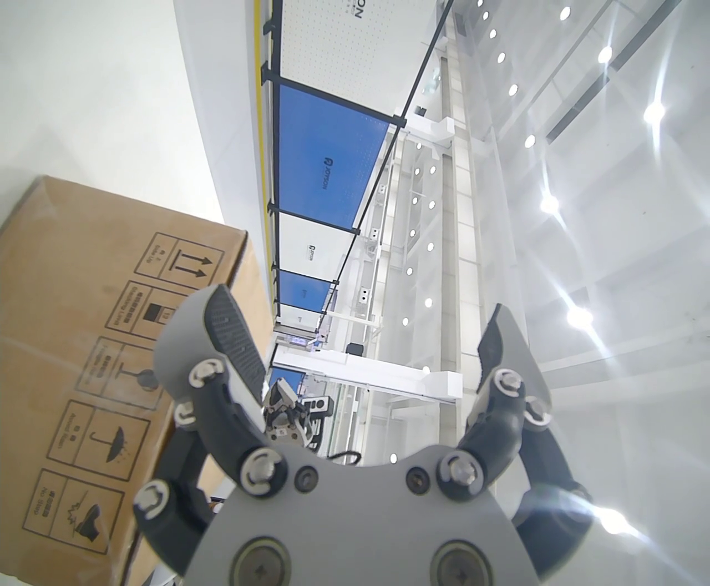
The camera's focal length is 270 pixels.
How long would a straight line from pixel column 247, row 347 to pixel column 87, row 124 be? [m] Roughly is fine. Reply in plain English. The distance is about 0.3 metres.
quick check: pixel column 354, row 3 or pixel column 524, row 302 closer to cam? Reply in plain English. The closer one is pixel column 354, row 3.
Give the 3D distance separating pixel column 626, row 83 and pixel column 354, row 3. [m] Roughly is fine. Reply in plain English. They're about 4.1 metres apart.
How far into the scene is pixel column 247, row 347, counting from the camera? [m] Roughly is fine. Reply in plain English. 0.1 metres or so.
How far from pixel column 354, row 158 is pixel column 365, row 17? [m] Roughly is fine. Reply in plain English. They're about 1.0 metres apart.
Tell me the distance from the camera to pixel column 365, row 17. [m] Roughly is fine. Reply in plain English. Maybe 1.6 metres.
For this image, determine the depth of pixel column 626, row 83. [m] Roughly is fine. Reply in plain English. The camera is 3.1 metres from pixel column 626, row 83.
